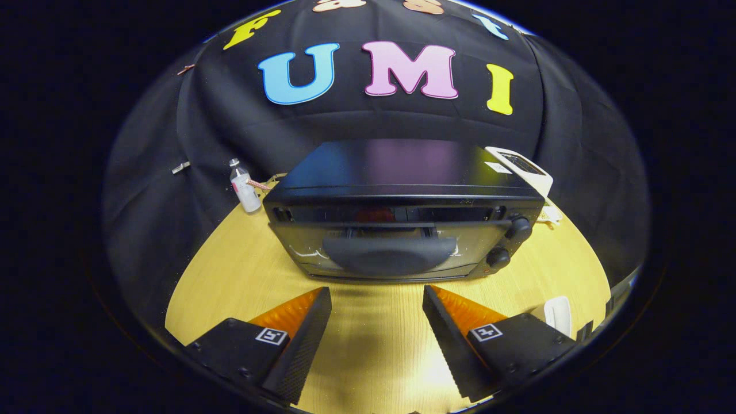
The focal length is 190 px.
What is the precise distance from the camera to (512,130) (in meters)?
0.61

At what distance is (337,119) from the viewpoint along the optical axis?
0.59 m

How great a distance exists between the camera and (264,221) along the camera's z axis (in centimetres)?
42.8

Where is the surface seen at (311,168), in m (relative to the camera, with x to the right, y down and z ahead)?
(-0.081, -0.069, 0.230)

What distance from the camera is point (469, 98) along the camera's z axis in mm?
530

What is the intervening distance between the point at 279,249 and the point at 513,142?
103.4cm

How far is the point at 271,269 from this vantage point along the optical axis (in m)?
0.31

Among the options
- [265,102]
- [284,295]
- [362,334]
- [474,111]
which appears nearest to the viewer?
[362,334]

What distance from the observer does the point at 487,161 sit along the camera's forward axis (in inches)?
9.24

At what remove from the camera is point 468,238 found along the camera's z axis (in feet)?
0.62

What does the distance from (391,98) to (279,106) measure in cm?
41.2

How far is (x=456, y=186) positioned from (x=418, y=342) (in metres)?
0.24

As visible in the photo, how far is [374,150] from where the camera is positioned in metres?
0.27

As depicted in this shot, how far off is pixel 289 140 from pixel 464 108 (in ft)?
2.27

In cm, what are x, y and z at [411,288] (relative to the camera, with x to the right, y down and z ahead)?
(6.1, 13.5, 27.4)

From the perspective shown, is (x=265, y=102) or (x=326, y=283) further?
(x=265, y=102)

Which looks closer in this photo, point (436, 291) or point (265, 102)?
point (436, 291)

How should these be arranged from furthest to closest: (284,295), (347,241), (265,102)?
(265,102) → (284,295) → (347,241)

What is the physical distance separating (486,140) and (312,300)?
2.857 ft

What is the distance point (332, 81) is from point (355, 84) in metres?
0.08

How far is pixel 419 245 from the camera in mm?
179

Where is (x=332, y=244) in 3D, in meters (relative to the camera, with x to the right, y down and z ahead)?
(-0.043, 0.035, 0.192)
